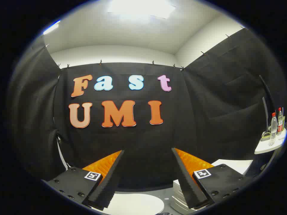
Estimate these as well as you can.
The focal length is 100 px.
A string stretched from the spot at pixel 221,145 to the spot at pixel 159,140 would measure 78.1 cm.
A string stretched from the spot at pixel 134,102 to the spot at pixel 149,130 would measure 42.3 cm.
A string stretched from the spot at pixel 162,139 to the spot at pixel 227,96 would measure 101.8 cm.
